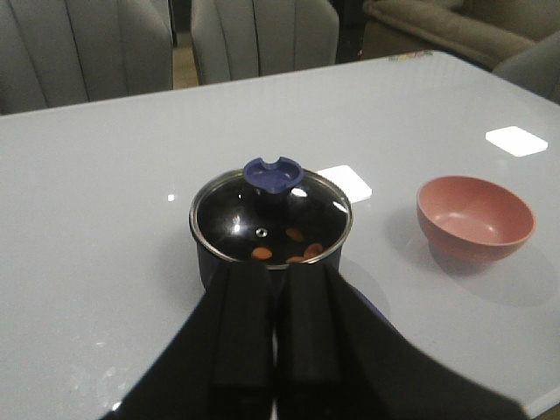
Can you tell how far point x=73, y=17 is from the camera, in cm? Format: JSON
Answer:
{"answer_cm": 120.1}
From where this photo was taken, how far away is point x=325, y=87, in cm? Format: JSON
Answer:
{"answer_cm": 94.7}
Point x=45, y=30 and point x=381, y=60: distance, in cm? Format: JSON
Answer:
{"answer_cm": 89.7}
